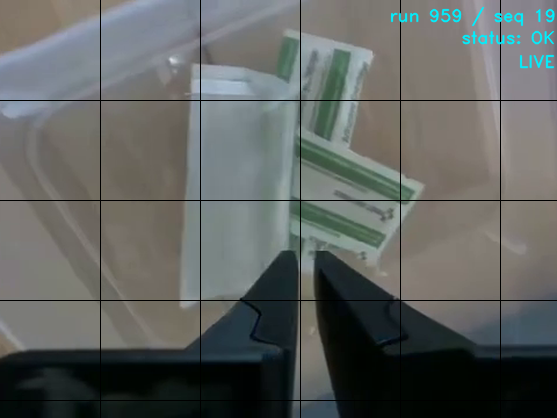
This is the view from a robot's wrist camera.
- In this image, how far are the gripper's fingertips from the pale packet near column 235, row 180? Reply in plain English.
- The pale packet near column 235, row 180 sits 0.044 metres from the gripper's fingertips.
